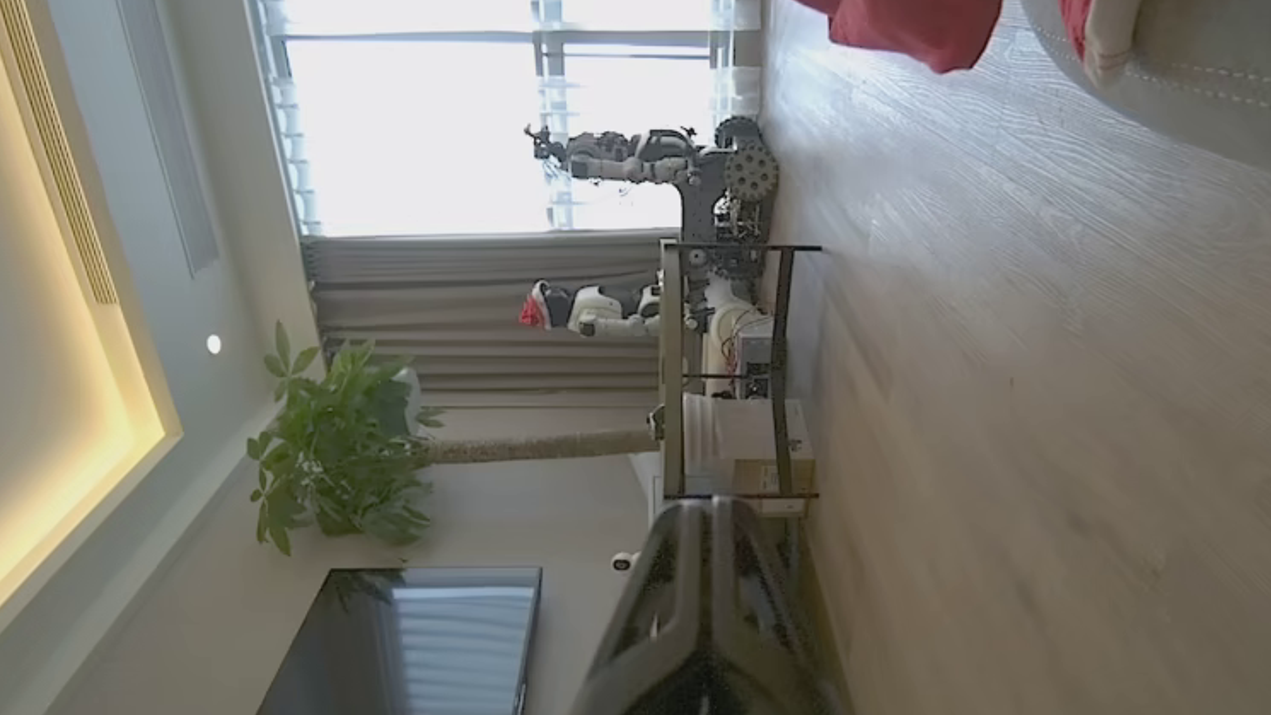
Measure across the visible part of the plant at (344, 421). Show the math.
Physical size ≈ 85.3 cm
Endpoints: (331, 536), (354, 341)
Size in pixels = √((354 − 331)² + (536 − 341)²) = 196 px
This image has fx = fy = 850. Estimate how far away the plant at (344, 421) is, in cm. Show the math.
Depth = focal length × physical size ÷ size in pixels = 850 × 85.3 ÷ 196 = 369.9 cm
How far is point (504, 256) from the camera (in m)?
4.022
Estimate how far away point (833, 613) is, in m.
2.432
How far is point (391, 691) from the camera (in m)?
2.650
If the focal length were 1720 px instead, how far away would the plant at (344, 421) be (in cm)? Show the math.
Depth = focal length × physical size ÷ size in pixels = 1720 × 85.3 ÷ 196 = 748.6 cm
